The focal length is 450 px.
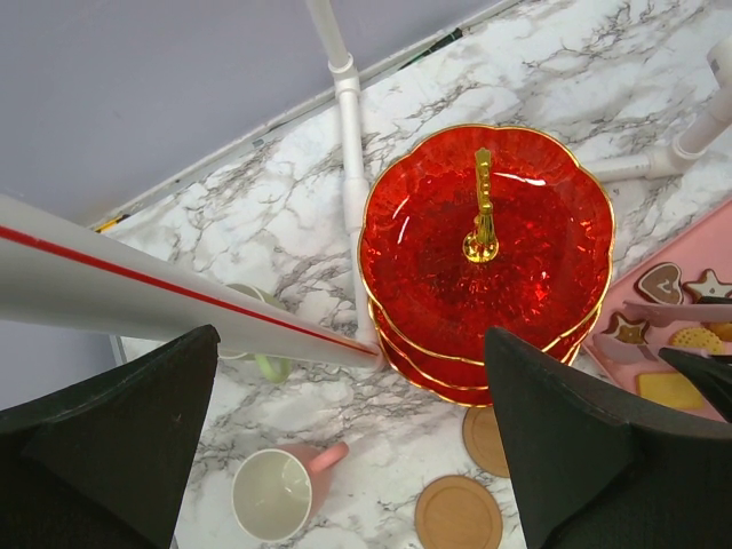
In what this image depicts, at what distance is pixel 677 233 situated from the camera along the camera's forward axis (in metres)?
0.490

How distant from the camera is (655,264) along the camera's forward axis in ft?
1.583

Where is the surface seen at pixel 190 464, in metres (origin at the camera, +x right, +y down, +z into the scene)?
(-0.051, 0.053, 0.127)

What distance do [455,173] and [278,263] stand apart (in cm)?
33.5

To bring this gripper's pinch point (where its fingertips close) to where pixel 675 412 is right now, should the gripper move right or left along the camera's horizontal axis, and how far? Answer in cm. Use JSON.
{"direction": "right", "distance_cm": 6.1}

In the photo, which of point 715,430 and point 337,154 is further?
point 337,154

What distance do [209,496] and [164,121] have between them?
0.466 metres

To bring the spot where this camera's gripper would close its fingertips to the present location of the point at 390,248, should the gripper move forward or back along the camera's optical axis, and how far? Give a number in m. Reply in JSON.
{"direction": "forward", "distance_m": 0.158}

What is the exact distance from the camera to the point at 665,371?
459 mm

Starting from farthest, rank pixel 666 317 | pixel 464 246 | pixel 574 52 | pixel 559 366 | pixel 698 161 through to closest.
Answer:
pixel 574 52
pixel 698 161
pixel 666 317
pixel 464 246
pixel 559 366

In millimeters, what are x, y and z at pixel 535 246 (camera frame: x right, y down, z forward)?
(106, -22, 286)

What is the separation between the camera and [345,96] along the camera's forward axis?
1.928 ft

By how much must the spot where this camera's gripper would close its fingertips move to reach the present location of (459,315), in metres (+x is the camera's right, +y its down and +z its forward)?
(0.065, 0.004, 0.142)

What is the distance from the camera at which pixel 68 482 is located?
76mm

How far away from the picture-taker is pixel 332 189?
23.23 inches

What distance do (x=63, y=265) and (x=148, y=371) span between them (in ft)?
0.096

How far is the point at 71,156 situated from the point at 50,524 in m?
0.608

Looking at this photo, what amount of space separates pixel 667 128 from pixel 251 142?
0.532 meters

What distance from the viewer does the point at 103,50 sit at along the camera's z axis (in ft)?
1.478

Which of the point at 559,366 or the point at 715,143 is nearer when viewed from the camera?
the point at 559,366

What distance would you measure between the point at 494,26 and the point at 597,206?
1.458ft

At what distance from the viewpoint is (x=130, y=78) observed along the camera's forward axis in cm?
49.1

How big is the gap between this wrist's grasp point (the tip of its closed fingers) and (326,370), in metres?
0.401

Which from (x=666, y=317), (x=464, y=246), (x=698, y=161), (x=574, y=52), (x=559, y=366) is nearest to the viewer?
(x=559, y=366)

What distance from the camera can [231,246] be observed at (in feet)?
1.976

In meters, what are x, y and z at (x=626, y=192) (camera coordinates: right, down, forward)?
(0.296, -0.101, 0.512)

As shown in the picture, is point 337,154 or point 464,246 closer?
point 464,246
